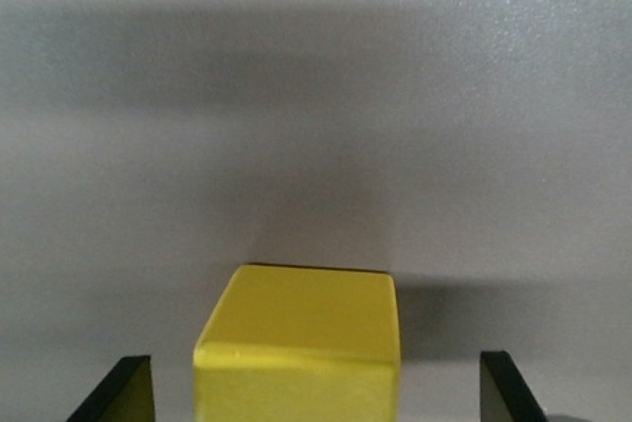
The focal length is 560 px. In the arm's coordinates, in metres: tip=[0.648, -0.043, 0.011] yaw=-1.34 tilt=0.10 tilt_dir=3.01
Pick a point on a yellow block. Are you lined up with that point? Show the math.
Yellow block: pixel (300, 382)
Spot straight below the gripper: (316, 363)
Gap right in the image: about -0.001 m
Gap up in the image: about 0.015 m (as if seen from straight overhead; perspective puts the point's pixel below the landing spot)
Image right, in the arm's axes = (cos(yaw), sin(yaw)) = (cos(-1.34), sin(-1.34)) = (0.229, -0.973)
Image up, in the arm's axes = (-sin(yaw), cos(yaw)) = (0.973, 0.229)
Move = gap right * image right + gap up * image up = -0.001 * (0.229, -0.973) + 0.015 * (0.973, 0.229) = (0.014, 0.004) m
Target = tip + move = (0.648, -0.043) + (0.014, 0.004) = (0.662, -0.039) m
Distance to move = sqrt(0.014^2 + 0.004^2) = 0.015 m
Lined up (within 0.02 m)? 0.015 < 0.02, so yes
